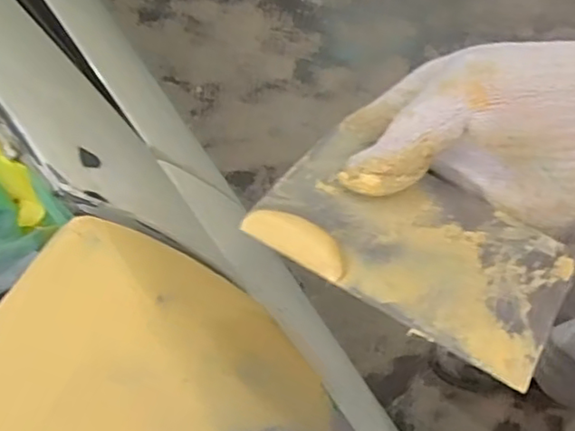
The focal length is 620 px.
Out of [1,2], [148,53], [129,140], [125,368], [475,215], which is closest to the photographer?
[125,368]

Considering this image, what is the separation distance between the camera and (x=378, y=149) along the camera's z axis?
0.28 meters

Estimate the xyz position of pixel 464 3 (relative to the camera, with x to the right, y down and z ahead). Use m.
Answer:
(0.429, -0.515, 1.518)

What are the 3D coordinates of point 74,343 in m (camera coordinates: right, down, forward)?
(-0.095, 0.057, 0.269)

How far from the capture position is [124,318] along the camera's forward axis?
27.8cm

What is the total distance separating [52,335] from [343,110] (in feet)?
3.88

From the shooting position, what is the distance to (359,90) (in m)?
1.42

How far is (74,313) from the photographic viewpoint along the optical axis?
0.27 m

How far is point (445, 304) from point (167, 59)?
122.5 centimetres

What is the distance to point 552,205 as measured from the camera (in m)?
0.29

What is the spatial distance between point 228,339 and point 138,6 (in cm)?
128.9

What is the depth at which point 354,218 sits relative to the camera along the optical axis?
29.1 cm

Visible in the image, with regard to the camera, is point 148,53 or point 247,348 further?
point 148,53

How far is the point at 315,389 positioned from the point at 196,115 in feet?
3.55

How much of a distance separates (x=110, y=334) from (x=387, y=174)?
5.67 inches

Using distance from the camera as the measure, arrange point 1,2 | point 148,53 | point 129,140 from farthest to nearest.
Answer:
point 148,53 → point 129,140 → point 1,2

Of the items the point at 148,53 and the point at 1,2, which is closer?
the point at 1,2

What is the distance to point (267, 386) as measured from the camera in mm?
303

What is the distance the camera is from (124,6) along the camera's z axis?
141.9 cm

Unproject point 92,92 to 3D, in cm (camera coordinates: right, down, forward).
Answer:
(-11.6, -7.3, 36.2)

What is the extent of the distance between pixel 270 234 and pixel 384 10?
132.2 centimetres

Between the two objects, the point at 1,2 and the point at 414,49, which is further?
the point at 414,49

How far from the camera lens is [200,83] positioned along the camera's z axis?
1.38 meters
